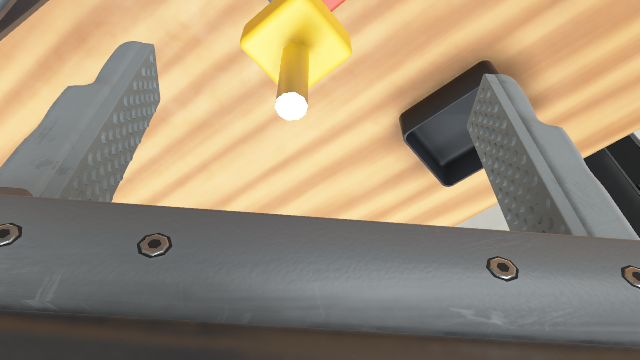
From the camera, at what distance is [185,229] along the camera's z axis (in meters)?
0.074

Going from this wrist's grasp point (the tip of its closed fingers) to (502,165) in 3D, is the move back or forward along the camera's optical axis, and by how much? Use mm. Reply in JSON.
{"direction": "back", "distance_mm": 24}

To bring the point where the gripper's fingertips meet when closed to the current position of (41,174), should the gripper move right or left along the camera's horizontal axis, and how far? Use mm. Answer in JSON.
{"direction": "left", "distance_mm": 54}

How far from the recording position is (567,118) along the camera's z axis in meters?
0.599

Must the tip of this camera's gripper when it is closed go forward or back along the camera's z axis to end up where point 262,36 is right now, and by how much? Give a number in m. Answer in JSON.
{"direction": "forward", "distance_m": 0.129}

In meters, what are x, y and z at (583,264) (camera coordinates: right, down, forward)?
(0.040, 0.013, 0.077)

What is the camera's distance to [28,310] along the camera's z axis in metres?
0.064

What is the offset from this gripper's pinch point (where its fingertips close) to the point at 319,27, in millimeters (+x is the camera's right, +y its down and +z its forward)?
(0, -57, 126)

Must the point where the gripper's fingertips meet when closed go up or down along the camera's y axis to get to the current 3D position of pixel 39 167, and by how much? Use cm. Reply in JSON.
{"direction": "down", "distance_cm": 2.7}

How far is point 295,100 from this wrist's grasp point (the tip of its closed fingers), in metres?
0.084

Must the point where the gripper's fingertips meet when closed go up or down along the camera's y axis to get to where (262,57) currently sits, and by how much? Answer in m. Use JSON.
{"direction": "up", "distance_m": 0.042}

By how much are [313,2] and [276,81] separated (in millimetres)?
52

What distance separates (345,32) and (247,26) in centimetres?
5.9

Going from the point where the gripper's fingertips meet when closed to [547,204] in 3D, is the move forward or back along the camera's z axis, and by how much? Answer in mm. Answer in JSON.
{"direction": "back", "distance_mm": 49}

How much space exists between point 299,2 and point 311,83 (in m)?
0.050

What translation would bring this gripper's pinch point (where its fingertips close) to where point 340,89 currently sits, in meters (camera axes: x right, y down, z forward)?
(0.024, -0.073, 0.413)

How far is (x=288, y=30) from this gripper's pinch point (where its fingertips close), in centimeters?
13.9

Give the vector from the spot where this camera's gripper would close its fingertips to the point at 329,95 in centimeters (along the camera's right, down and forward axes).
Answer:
(1.1, -6.7, 41.8)

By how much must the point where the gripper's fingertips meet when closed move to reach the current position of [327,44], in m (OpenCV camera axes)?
(0.005, -0.049, 0.132)

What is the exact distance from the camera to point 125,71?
137 mm
